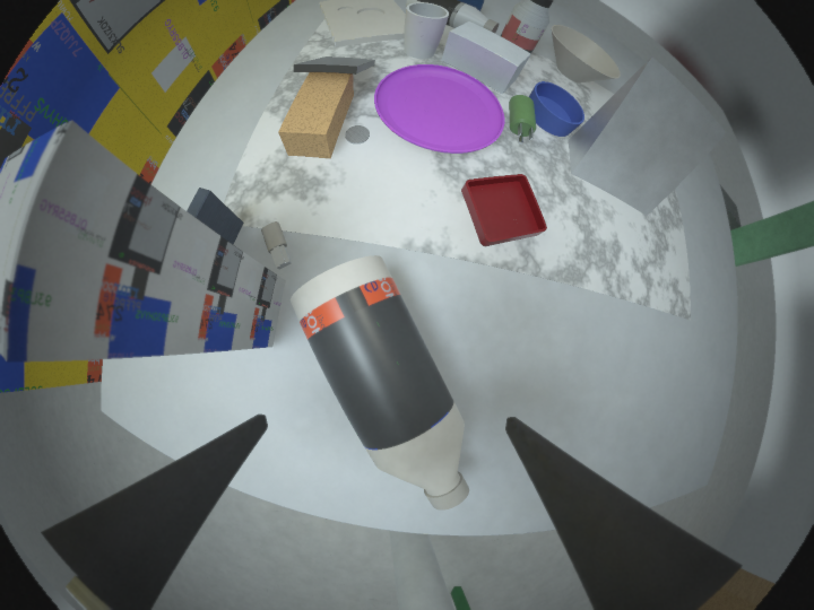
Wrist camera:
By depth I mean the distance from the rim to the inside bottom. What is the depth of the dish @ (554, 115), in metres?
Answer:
Around 0.024 metres.
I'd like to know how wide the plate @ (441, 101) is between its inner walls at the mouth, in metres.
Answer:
Around 0.129 metres.
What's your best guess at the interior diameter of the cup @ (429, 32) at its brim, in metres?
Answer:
Around 0.041 metres.
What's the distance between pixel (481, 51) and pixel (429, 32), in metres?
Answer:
Around 0.060 metres.
